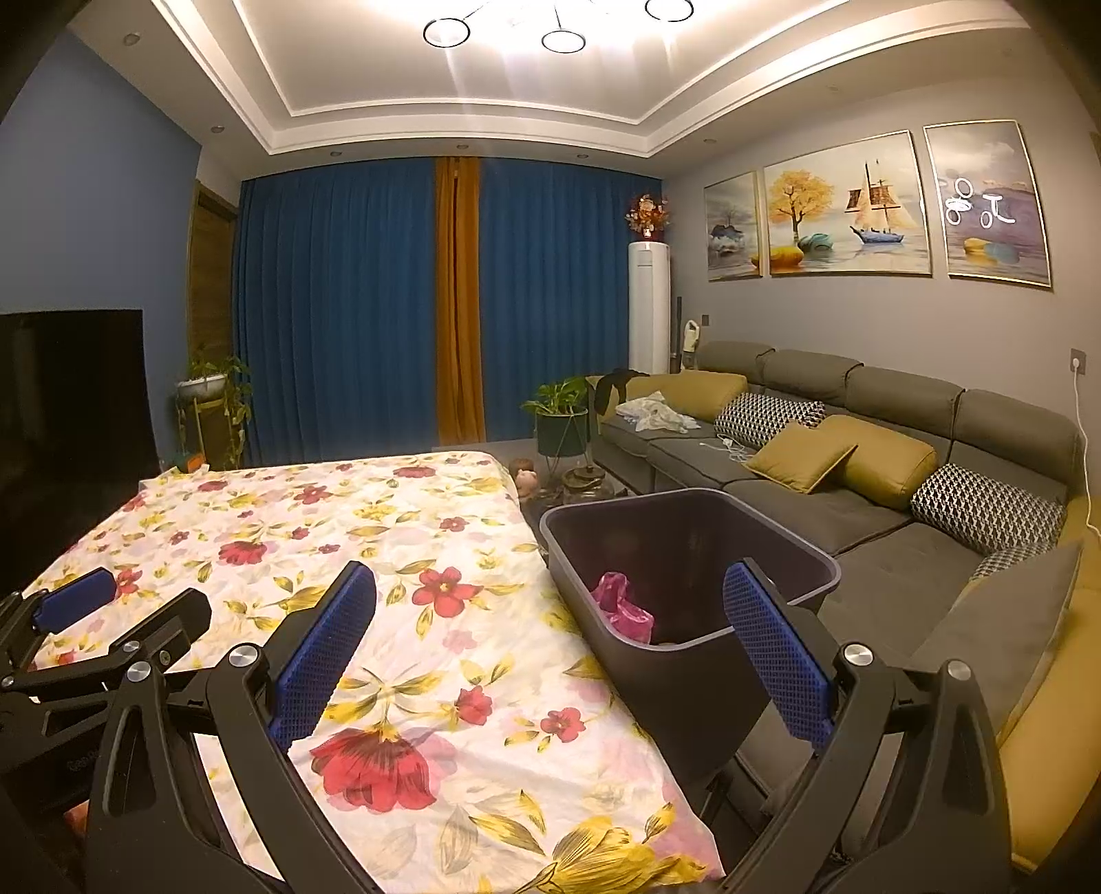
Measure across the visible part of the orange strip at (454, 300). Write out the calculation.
Actual size ~ 33.4 cm
Edges: (435, 301), (479, 300)
Apparent size = sqrt((479 - 435)**2 + (301 - 300)**2) = 44 px
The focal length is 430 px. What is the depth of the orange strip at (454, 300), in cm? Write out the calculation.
Distance from the camera = focal length * actual size / apparent size = 430 * 33.4 / 44 = 326.4 cm
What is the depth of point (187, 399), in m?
1.603
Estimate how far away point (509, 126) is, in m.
2.452
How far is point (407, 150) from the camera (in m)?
2.506
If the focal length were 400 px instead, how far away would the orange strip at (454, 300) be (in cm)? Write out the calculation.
Distance from the camera = focal length * actual size / apparent size = 400 * 33.4 / 44 = 303.6 cm
